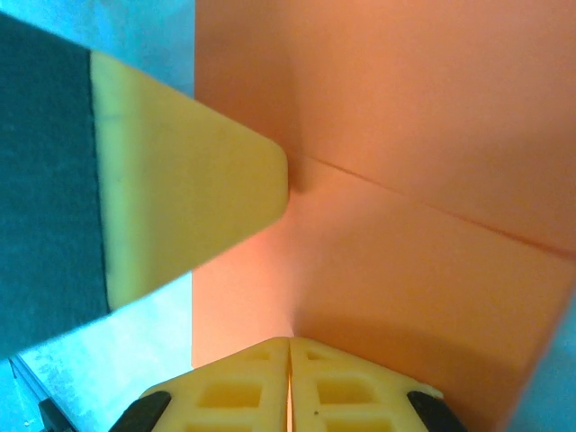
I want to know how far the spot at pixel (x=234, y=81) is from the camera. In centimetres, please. 8.8 cm.
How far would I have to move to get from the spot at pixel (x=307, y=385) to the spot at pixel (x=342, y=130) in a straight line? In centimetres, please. 5.0 cm.
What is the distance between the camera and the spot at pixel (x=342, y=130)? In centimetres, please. 7.1 cm.
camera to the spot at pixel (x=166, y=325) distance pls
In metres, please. 0.145 m.
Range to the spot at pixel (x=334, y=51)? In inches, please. 2.7 in.
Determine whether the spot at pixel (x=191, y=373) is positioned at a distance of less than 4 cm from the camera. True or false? False.
